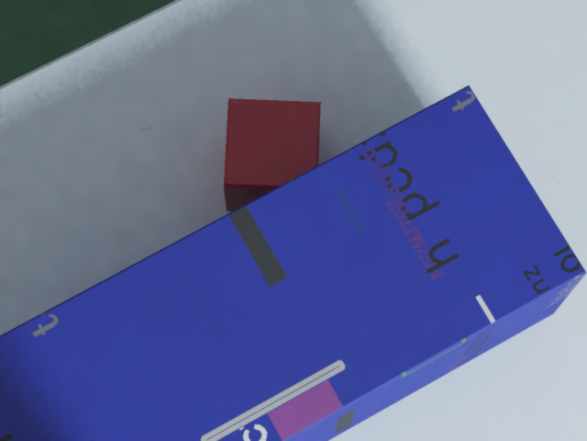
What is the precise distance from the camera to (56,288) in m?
0.589

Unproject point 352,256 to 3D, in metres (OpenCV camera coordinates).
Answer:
(0.020, 0.012, 0.524)

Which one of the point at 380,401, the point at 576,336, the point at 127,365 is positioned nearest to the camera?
the point at 127,365

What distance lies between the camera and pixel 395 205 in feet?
1.734

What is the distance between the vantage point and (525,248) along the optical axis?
0.525m

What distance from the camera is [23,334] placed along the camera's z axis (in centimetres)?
51.5

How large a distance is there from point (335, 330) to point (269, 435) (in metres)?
0.041

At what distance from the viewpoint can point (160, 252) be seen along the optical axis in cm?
52.3

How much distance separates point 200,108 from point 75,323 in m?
0.126

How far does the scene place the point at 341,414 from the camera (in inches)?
20.53

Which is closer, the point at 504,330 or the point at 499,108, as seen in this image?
the point at 504,330

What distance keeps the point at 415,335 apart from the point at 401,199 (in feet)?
0.155

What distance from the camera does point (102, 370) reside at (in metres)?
0.512

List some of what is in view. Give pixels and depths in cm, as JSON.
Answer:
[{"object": "block", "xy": [268, 146], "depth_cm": 56.8}]

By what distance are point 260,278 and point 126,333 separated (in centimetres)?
4.9

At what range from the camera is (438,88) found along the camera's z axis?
2.007 ft

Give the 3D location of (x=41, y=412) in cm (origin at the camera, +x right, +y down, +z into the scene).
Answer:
(-8.3, 6.3, 50.8)

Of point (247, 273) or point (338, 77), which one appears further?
point (338, 77)
